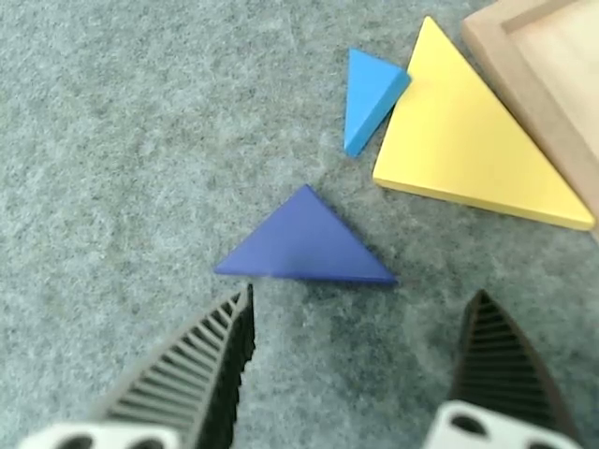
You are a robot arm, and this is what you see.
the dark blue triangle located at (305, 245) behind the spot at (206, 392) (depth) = 0.062 meters.
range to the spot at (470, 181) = 0.141 meters.
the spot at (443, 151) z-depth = 0.146 meters.
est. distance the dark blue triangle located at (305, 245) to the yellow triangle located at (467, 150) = 0.064 meters.
